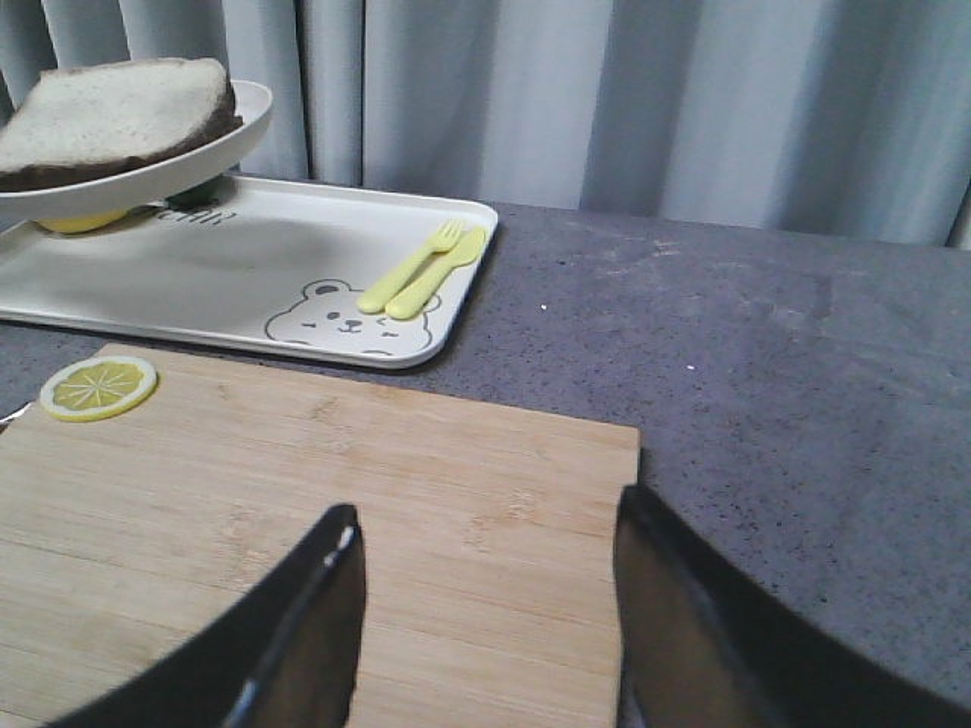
For the TCP to aim directly at the plate at (143, 185), the required in-plane correction is 0.191 m to the left and 0.008 m up.
The distance from the camera to the wooden cutting board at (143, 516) is 0.344 m.
To face the bread head-on, the hand should translate 0.232 m to the left and 0.039 m up.
Relative to the gripper, the wooden cutting board is on the left.
Along where the gripper points, the separation between its tips and the bread is 0.359 m.
For the fingertips to be even with the plate at (143, 185), the arm must advance 0.320 m.
